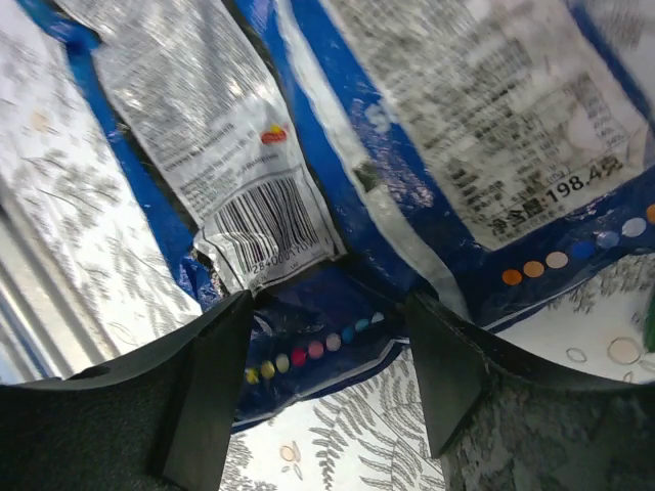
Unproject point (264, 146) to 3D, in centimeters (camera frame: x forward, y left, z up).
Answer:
(15.1, 2.5, 3.9)

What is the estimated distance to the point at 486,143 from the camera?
12.2 cm

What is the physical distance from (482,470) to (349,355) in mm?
70

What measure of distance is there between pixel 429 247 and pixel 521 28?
6.9 centimetres

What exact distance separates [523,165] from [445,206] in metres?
0.026

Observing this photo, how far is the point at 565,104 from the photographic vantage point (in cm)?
11.4

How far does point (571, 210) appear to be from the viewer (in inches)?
4.68

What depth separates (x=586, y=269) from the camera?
12.1 centimetres

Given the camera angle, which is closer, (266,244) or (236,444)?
(266,244)

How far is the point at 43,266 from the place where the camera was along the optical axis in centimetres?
23.6

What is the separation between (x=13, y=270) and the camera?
24.7 centimetres

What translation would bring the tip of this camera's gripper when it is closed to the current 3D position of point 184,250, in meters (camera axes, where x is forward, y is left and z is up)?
(0.018, 0.061, 0.019)

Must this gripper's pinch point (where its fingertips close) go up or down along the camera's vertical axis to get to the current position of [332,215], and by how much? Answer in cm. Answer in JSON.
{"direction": "up", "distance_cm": 3.1}

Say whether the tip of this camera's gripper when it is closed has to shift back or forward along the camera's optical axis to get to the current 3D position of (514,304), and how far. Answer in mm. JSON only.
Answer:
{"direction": "back", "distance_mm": 19}

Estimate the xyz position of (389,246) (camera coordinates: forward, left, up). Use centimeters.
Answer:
(13.9, -2.0, 0.1)

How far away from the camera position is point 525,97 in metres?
0.116

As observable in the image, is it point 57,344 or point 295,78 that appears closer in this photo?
point 295,78

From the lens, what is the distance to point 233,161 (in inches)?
6.19

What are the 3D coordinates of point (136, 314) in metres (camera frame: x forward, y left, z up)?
(0.212, 0.104, -0.034)

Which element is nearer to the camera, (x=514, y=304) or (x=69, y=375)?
(x=514, y=304)

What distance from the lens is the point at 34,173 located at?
0.228 metres

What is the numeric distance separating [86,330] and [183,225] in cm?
11.5

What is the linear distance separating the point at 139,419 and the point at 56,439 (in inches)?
0.59

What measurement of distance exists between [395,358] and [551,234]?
72mm

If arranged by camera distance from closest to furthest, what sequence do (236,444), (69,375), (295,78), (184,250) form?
(295,78)
(184,250)
(236,444)
(69,375)

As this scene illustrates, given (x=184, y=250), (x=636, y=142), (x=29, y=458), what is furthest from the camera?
(x=184, y=250)

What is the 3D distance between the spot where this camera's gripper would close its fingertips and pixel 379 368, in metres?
0.033
